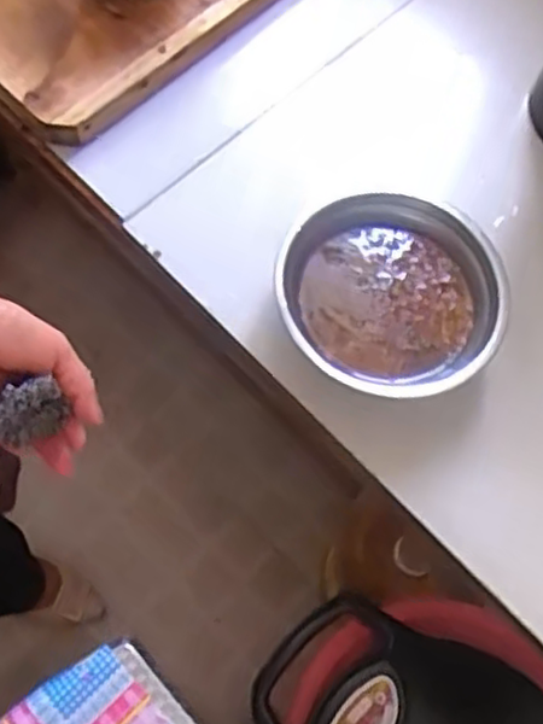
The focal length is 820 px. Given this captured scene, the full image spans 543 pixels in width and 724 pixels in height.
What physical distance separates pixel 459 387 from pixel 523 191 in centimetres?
23.9

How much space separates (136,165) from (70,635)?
779 millimetres

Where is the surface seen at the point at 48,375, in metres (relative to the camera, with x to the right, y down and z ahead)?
(-0.134, 0.008, 0.484)

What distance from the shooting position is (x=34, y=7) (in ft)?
2.530

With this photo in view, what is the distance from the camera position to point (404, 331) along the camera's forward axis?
685mm

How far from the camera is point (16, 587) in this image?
124.4 centimetres

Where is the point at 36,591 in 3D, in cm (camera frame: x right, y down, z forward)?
(-36.6, 35.8, 127.1)

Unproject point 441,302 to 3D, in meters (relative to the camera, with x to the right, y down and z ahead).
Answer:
(0.142, -0.051, 0.697)

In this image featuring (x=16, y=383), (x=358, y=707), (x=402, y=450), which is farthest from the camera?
(x=358, y=707)

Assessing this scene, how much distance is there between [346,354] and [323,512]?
2.284ft

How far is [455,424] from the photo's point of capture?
2.198 ft

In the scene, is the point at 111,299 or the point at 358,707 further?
the point at 111,299

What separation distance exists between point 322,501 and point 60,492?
1.432 feet

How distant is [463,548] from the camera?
26.18 inches

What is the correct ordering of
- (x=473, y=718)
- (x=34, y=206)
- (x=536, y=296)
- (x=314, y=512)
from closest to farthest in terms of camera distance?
(x=536, y=296) < (x=473, y=718) < (x=314, y=512) < (x=34, y=206)

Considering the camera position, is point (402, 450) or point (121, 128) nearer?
point (402, 450)

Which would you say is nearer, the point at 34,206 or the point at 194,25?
the point at 194,25

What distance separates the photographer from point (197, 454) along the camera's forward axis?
1.379 meters

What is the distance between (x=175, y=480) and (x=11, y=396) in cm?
92.4

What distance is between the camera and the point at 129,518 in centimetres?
136.0

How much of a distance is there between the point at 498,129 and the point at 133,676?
0.606m

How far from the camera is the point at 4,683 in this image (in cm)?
119.9

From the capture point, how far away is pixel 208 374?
4.544 ft
